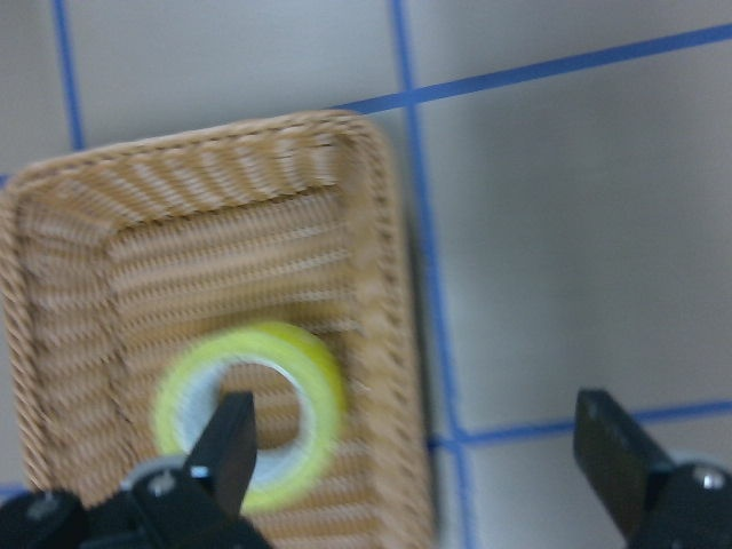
Input: When you look at this photo, can you tell me which of the two, point [168, 299] or point [151, 527], is positioned farther away from the camera that took it?
Output: Point [168, 299]
Input: What's the depth of point [341, 55] in this frame? No need to be exact. Spell it out.
Output: Thirty-seven centimetres
Input: Depth reading at point [432, 421]? No need to be exact. Spell it out.
Output: Thirty-eight centimetres
Input: How far back from the lens is point [420, 388]? No need to be exact. Spell it out.
Output: Thirty-eight centimetres
Input: Give me the direct distance from point [420, 388] to point [182, 124]. No need to be exact. Spell it out.
Output: Twenty-five centimetres
Input: Give the 3D distance separating point [686, 223] and point [341, 55]. No need to be exact. Spell it out.
Output: Twenty-six centimetres
